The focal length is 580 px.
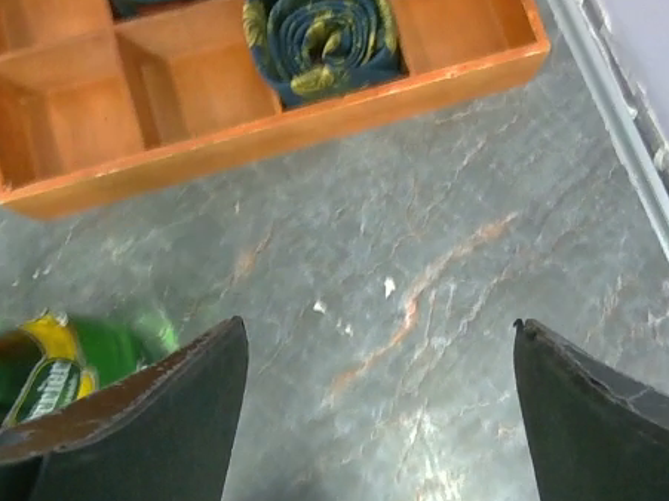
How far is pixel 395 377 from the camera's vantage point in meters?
0.368

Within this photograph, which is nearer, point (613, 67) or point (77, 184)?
point (77, 184)

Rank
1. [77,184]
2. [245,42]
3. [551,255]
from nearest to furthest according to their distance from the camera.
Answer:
1. [77,184]
2. [551,255]
3. [245,42]

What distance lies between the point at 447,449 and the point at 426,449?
0.043ft

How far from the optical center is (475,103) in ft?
1.311

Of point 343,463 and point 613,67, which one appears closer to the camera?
point 343,463

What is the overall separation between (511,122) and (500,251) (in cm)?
9.2

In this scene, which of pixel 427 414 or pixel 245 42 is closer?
pixel 427 414

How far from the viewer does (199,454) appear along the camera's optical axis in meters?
0.111

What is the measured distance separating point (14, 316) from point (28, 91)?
14.8cm

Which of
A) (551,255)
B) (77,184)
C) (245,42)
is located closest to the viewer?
(77,184)

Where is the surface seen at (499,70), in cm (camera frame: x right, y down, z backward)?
(10.5, -11.5, -36.6)

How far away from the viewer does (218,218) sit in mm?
393

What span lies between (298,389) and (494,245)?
159mm

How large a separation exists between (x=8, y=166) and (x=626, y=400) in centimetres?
37.5

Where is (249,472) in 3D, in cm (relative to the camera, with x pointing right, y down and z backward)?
(-5.2, 13.9, -36.2)

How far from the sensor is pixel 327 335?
37.5 cm

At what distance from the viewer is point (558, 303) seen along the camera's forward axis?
37.2 cm

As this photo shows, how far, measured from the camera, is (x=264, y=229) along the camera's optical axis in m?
0.390

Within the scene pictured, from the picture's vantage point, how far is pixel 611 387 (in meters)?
0.093

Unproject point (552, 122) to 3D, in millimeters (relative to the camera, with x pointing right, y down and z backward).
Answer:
(152, -90, -395)

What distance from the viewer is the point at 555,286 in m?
0.374

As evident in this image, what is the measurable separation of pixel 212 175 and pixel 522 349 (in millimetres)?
302
